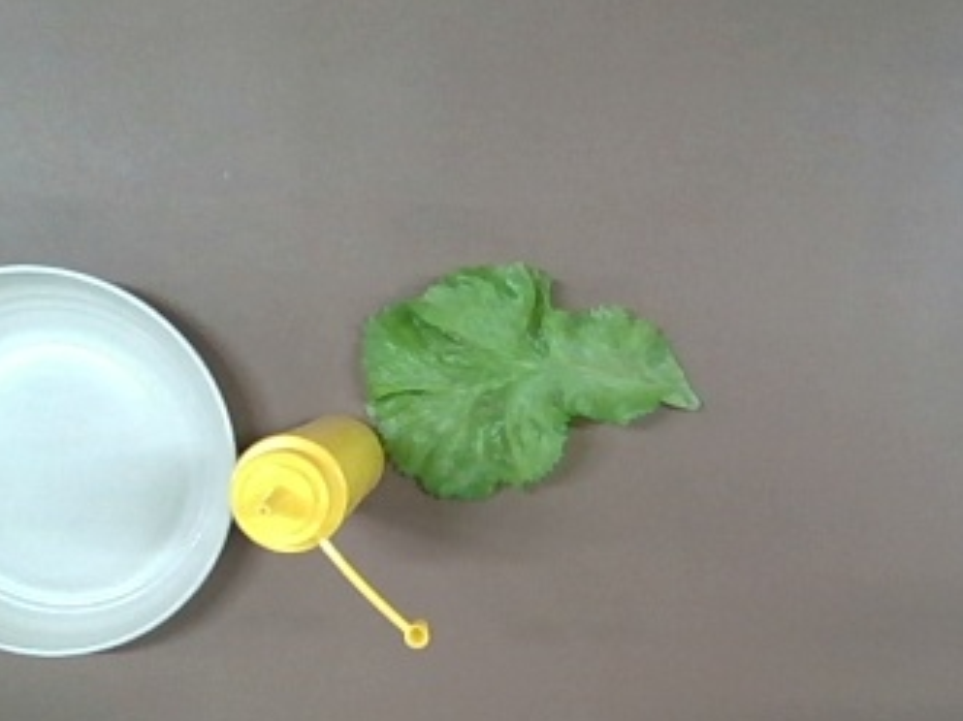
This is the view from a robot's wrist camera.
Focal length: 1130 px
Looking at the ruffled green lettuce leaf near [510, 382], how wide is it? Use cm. about 14.4 centimetres
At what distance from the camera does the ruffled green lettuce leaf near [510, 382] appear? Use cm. about 57.5 centimetres
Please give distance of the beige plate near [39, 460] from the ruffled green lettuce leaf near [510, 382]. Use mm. about 250 millimetres
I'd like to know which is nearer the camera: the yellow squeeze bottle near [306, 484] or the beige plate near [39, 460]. the yellow squeeze bottle
